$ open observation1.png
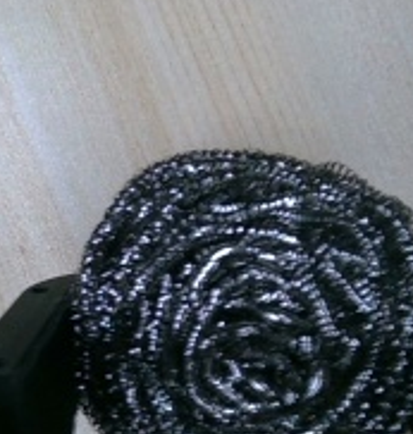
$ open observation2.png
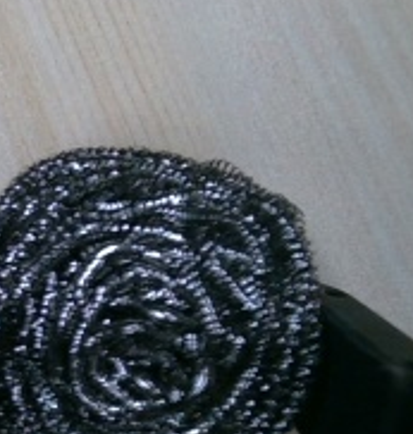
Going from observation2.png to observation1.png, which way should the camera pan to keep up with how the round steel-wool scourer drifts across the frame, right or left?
right
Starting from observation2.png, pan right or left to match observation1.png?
left
